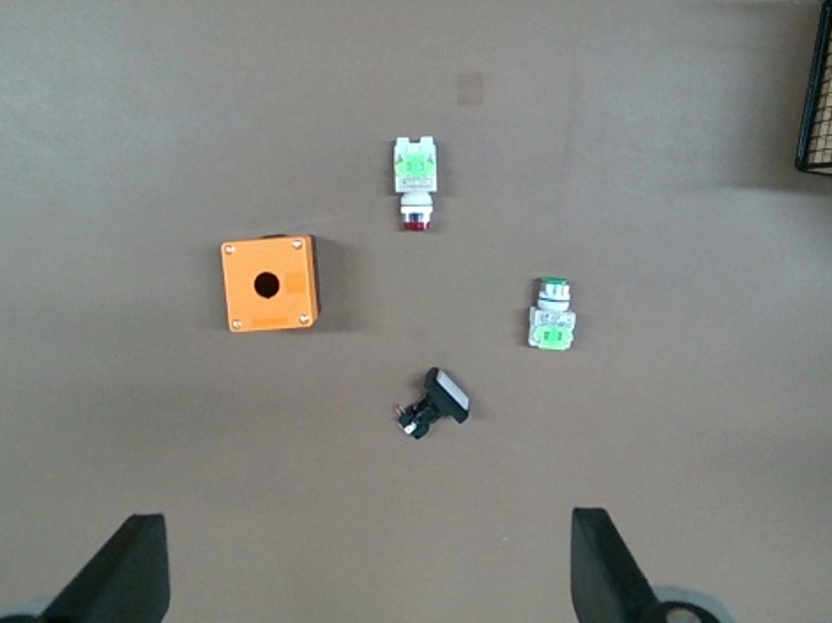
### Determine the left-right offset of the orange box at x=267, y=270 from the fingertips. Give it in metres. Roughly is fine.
0.12 m to the left

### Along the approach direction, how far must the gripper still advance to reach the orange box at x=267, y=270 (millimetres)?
418 mm

